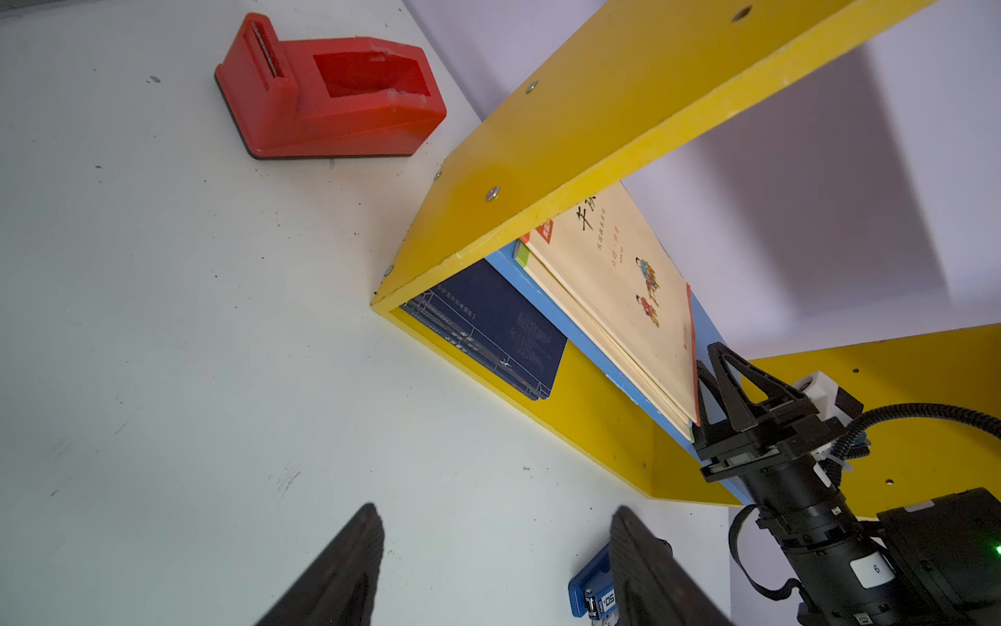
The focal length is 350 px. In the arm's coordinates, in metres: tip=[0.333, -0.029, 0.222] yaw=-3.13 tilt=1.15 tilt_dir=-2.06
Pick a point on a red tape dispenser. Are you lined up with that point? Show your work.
Red tape dispenser: at (318, 98)
Going straight down, the gripper lands at: (261, 511)
Offset right in the picture ≈ -0.050 m (measured parallel to the ground, though from here the point appears right of the landing spot)
Offset up in the picture ≈ 0.243 m
Picture right, in the arm's axes = (cos(yaw), sin(yaw)) = (cos(-3.13), sin(-3.13)) = (-1.000, -0.012)
Picture up, in the arm's axes = (-sin(yaw), cos(yaw)) = (0.012, -1.000)
Move = offset right × picture right + offset up × picture up = -0.050 × (-1.000, -0.012) + 0.243 × (0.012, -1.000) = (0.053, -0.242) m
New position = tip + move = (0.333, -0.029) + (0.053, -0.242) = (0.386, -0.271) m
Length of the move = √(0.053² + (-0.242)²) = 0.248 m
Lined up (within 0.02 m)? 0.248 ≥ 0.02, so no
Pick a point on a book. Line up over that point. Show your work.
Book: at (474, 309)
Going straight down, the gripper lands at: (261, 511)
Offset right in the picture ≈ 0.124 m
Offset up in the picture ≈ 0.159 m
Picture right, in the arm's axes = (cos(yaw), sin(yaw)) = (cos(-3.13), sin(-3.13)) = (-1.000, -0.012)
Picture up, in the arm's axes = (-sin(yaw), cos(yaw)) = (0.012, -1.000)
Move = offset right × picture right + offset up × picture up = 0.124 × (-1.000, -0.012) + 0.159 × (0.012, -1.000) = (-0.122, -0.160) m
New position = tip + move = (0.333, -0.029) + (-0.122, -0.160) = (0.211, -0.189) m
Length of the move = √((-0.122)² + (-0.160)²) = 0.201 m
Already lined up (within 0.02 m)? 0.201 ≥ 0.02, so no
